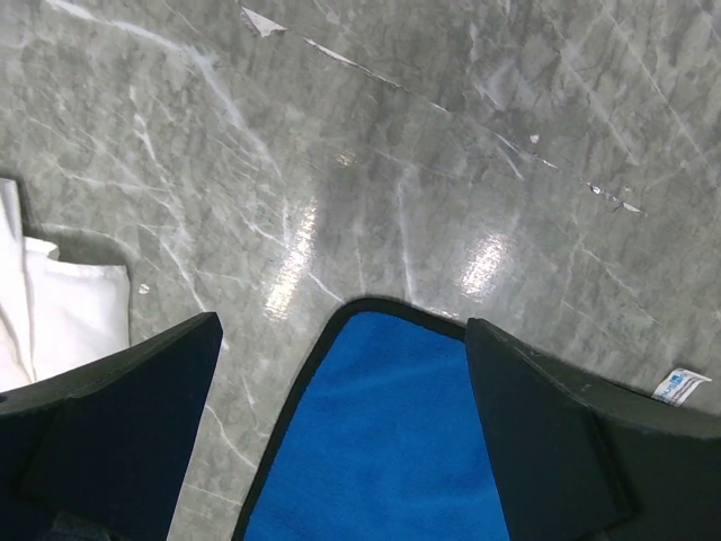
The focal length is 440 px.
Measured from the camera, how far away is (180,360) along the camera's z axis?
0.118m

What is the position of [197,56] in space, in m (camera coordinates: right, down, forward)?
(-0.090, -0.121, 0.244)

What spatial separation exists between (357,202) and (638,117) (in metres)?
0.161

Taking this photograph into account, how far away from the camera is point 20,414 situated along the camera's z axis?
6.5cm

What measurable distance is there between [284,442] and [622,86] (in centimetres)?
30.2

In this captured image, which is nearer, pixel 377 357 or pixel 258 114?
pixel 258 114

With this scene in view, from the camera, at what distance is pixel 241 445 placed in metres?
0.317

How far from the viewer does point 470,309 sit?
0.276 meters

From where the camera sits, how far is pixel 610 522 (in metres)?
0.067

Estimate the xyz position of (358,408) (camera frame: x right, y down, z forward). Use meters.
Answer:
(0.000, 0.091, 0.296)

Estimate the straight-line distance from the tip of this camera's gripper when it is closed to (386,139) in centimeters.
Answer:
14.0

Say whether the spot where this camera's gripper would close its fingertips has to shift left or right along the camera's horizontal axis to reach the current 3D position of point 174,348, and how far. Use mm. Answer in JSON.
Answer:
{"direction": "left", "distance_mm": 42}

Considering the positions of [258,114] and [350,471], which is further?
[350,471]

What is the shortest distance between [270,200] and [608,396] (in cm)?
21.8

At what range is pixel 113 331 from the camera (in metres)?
0.283

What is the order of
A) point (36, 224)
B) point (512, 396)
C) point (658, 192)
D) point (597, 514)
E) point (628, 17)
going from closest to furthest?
point (597, 514)
point (512, 396)
point (628, 17)
point (658, 192)
point (36, 224)

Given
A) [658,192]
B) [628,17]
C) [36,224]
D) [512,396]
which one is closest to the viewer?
[512,396]

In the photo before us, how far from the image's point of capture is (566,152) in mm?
246

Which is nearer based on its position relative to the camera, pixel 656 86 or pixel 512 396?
pixel 512 396

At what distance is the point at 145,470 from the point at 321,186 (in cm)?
18.9

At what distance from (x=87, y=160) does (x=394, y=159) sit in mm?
185

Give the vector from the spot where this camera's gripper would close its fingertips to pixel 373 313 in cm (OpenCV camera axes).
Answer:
(1.5, 0.8, 12.6)

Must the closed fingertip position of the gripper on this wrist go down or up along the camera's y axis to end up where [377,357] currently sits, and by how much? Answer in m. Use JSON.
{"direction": "down", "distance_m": 0.037}

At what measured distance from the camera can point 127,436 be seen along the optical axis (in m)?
0.092

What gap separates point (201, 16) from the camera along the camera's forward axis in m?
0.238

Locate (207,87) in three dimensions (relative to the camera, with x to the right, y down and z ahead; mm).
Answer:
(-86, -105, 248)

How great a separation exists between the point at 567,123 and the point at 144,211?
0.253 meters
